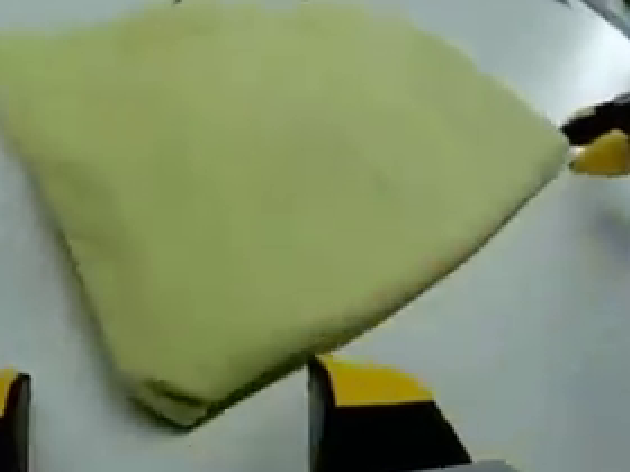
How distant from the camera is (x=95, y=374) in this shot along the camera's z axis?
12.7 cm

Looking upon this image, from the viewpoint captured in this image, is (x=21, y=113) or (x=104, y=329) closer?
(x=104, y=329)

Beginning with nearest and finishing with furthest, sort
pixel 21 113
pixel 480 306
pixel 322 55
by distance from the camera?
pixel 21 113 < pixel 480 306 < pixel 322 55

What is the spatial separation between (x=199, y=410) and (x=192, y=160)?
103mm

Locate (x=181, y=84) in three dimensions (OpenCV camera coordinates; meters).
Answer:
(-0.065, -0.075, 0.221)

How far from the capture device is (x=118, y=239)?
153 millimetres

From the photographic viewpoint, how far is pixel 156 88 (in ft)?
0.692

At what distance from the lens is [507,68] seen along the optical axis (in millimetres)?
451

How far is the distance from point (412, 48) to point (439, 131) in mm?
110

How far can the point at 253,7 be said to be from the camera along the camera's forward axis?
310 mm

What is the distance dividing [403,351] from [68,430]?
0.120 metres

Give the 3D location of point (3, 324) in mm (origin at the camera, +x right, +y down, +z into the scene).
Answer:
(-92, 31, 122)

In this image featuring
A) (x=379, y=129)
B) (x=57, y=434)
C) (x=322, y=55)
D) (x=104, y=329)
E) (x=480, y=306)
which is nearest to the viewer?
(x=57, y=434)

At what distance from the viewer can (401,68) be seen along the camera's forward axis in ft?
1.076

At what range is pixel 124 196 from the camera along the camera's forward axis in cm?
16.4

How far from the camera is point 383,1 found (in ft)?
1.441

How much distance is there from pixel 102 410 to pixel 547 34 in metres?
0.820

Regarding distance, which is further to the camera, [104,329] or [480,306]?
[480,306]

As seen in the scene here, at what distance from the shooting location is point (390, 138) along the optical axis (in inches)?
10.32

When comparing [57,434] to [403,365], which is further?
[403,365]

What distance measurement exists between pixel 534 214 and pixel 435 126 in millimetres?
86

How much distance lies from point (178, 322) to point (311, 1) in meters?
0.309

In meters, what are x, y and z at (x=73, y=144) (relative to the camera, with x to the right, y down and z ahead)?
(-0.095, -0.035, 0.169)
